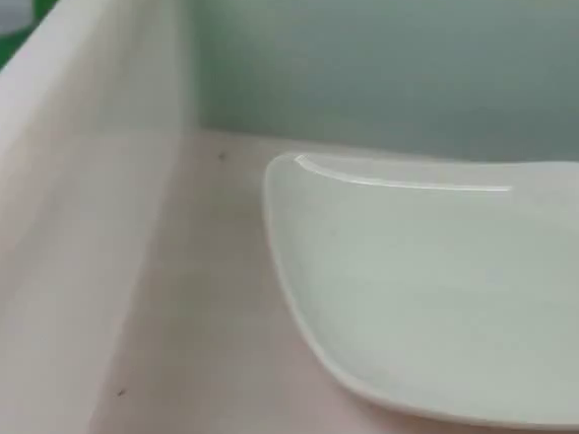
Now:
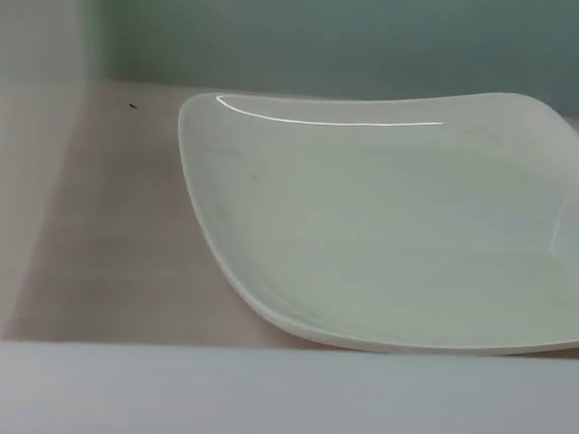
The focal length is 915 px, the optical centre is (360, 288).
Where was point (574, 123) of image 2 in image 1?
out of view
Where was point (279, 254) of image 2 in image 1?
[352, 313]
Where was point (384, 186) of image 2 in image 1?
[454, 249]
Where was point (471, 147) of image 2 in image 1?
[540, 213]
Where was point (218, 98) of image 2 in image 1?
[302, 159]
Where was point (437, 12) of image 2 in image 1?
[515, 82]
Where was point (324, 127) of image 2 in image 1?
[400, 186]
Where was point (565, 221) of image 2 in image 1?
out of view
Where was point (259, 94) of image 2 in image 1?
[340, 150]
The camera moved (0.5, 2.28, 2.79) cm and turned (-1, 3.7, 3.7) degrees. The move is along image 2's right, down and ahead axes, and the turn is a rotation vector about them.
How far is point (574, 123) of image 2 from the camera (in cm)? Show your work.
Match in image 1: out of view, so can't triangulate
Depth by eye ≈ 61.8 cm
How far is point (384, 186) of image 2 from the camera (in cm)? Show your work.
Match in image 1: (454, 249)
Lens distortion: small
Corrected for the turn = (454, 249) rotated by (1, -3.7, -3.7) degrees = (391, 229)
Shift in y = 229 − 186 = 43 px
Pixels from centre = 229 − 288 = -59 px
Depth = (focal length × move down − pixels from centre × move ahead) / shift = (915 × 2.28 − (-59) × 2.79) / 43 = (2086.2 − (-164.61)) / 43 = 2250.81 / 43 = 52.3 cm
